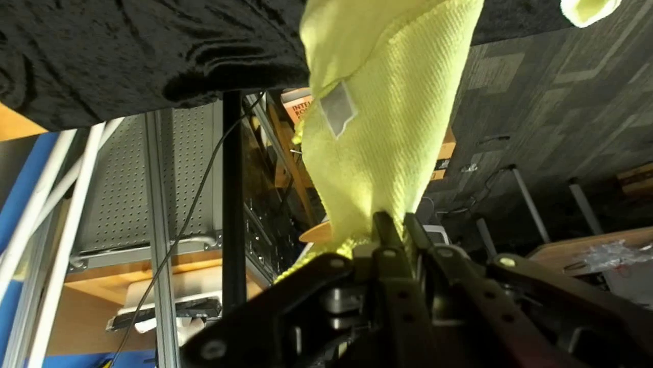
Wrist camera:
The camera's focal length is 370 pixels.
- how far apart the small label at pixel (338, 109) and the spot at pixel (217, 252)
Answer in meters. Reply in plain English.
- A string stretched from the small label at pixel (338, 109) to the spot at pixel (217, 252) would measure 1.04 metres.
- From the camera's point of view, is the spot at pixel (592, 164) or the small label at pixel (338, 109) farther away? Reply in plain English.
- Of the small label at pixel (338, 109) and the spot at pixel (592, 164), the one sitting further away is the spot at pixel (592, 164).
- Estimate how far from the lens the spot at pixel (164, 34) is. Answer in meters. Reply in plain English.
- The spot at pixel (164, 34) appears at a camera distance of 0.51 metres.
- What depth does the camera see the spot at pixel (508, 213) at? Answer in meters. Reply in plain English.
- The spot at pixel (508, 213) sits 3.80 metres from the camera.
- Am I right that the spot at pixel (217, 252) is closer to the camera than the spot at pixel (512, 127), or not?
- yep
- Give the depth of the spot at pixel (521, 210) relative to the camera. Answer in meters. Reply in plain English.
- The camera is separated from the spot at pixel (521, 210) by 3.75 metres.
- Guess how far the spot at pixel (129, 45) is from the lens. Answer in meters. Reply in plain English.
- The estimated depth of the spot at pixel (129, 45) from the camera is 0.52 metres.
